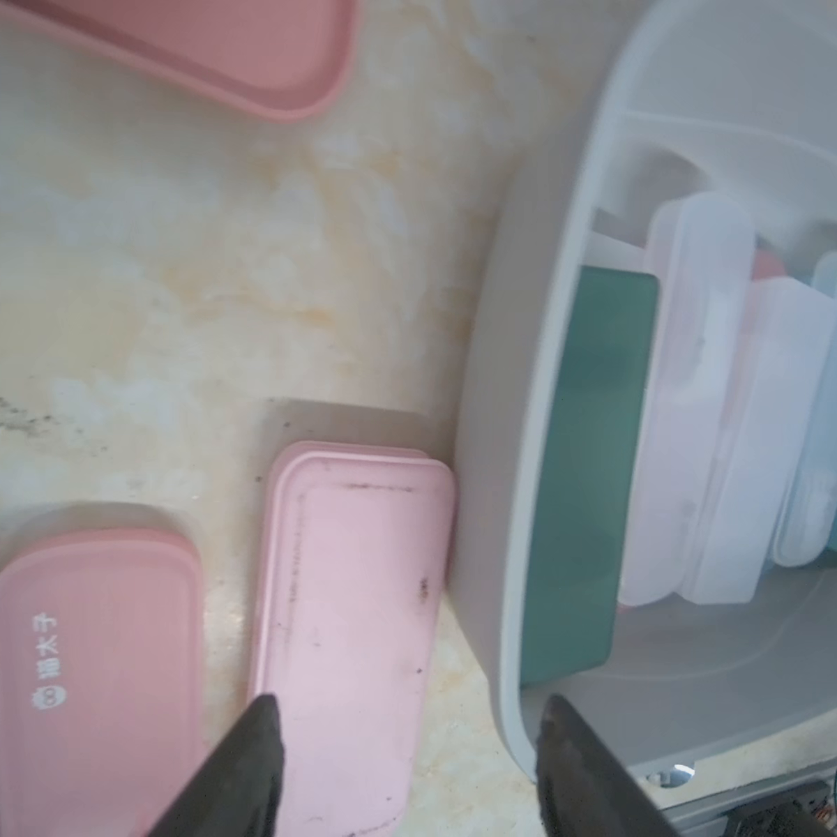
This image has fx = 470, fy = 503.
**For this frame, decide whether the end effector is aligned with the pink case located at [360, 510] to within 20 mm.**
No

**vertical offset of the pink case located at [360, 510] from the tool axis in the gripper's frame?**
Down 35 mm

